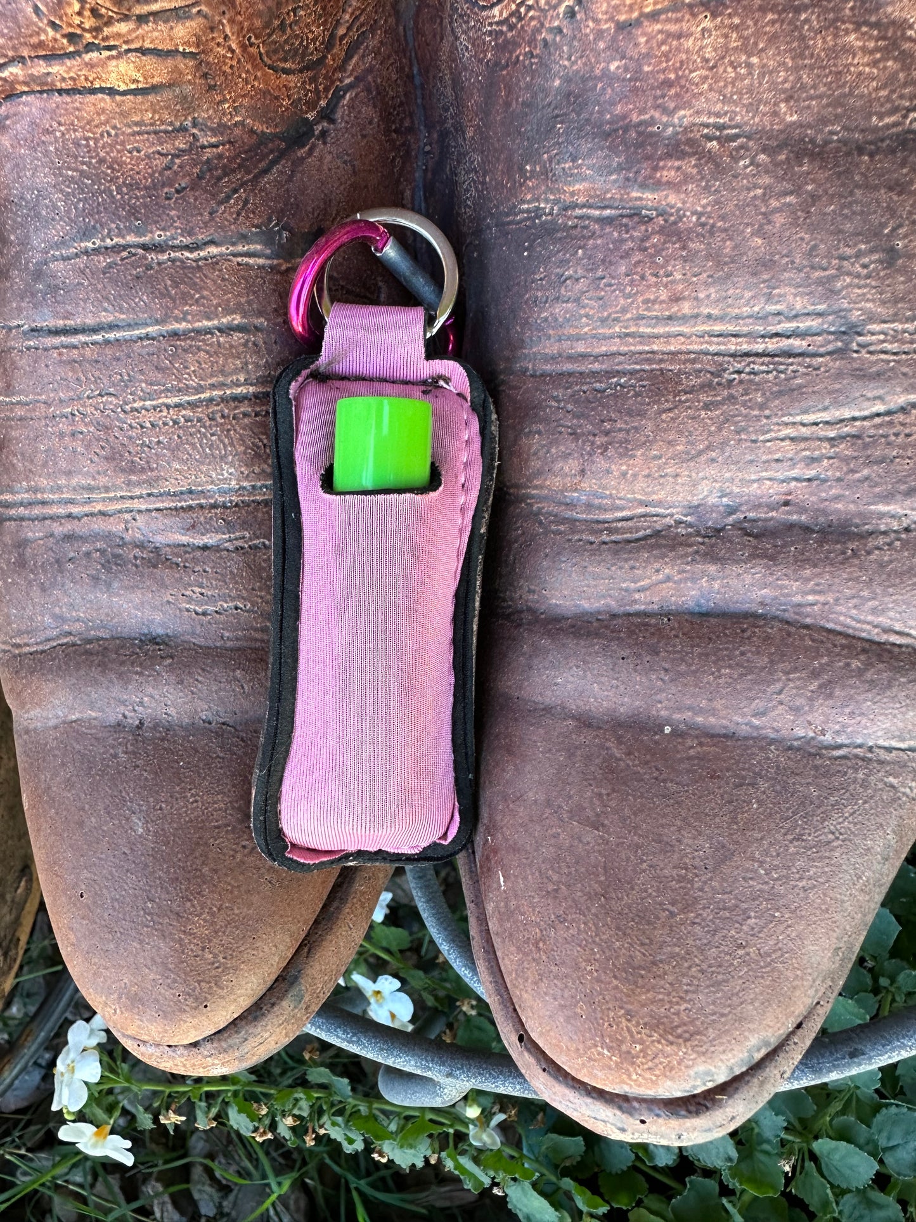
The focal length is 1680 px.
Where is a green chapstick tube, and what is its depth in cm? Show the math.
Location: (381, 444)
Edges: (333, 470), (432, 417)
Size in the image = √((432 - 333)² + (470 - 417)²) = 112 px
Real size ≈ 1.8 cm
Depth = focal length × real size / size in the image = 1680 × 1.8 / 112 = 27.0 cm
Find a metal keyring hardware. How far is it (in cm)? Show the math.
Location: (408, 266)
Edges: (352, 219), (454, 300)
Size in the image = √((454 - 352)² + (300 - 219)²) = 130 px
Real size ≈ 2.3 cm
Depth = focal length × real size / size in the image = 1680 × 2.3 / 130 = 29.7 cm
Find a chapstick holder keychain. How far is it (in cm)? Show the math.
Location: (374, 571)
Edges: (364, 859), (388, 209)
Size in the image = √((388 - 364)² + (859 - 209)²) = 650 px
Real size ≈ 10.8 cm
Depth = focal length × real size / size in the image = 1680 × 10.8 / 650 = 27.9 cm
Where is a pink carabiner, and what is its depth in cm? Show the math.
Location: (317, 267)
Edges: (291, 326), (361, 220)
Size in the image = √((361 - 291)² + (326 - 220)²) = 127 px
Real size ≈ 2.2 cm
Depth = focal length × real size / size in the image = 1680 × 2.2 / 127 = 29.1 cm
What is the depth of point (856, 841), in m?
0.267
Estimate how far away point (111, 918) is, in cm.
28.5
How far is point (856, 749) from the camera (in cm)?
26.9
